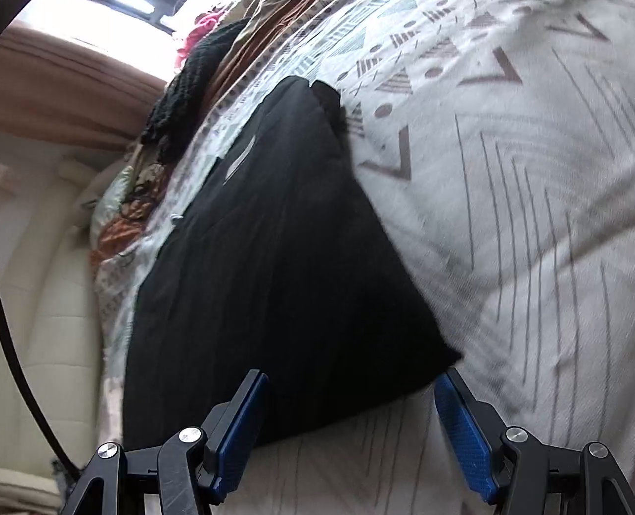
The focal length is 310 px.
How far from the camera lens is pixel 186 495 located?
0.155 feet

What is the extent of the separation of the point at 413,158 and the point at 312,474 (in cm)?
17.1

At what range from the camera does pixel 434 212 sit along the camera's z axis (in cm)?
12.8

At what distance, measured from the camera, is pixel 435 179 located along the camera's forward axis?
13.3 centimetres

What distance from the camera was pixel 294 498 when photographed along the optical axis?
124mm

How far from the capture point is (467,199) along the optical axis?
0.117 meters

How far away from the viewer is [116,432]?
0.446 metres

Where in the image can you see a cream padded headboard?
(49,352)

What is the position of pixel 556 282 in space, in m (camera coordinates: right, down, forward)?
(0.079, 0.006, 0.078)

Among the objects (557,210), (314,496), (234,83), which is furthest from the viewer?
(234,83)

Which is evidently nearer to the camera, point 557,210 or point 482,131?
point 557,210

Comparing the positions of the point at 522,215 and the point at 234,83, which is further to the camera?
the point at 234,83

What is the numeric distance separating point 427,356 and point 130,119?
1807 mm

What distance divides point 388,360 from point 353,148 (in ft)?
0.464

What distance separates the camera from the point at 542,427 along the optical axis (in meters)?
0.063

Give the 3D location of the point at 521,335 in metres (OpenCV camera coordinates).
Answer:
(0.067, 0.024, 0.081)

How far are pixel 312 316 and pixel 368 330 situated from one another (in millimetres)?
29

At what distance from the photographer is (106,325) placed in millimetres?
890
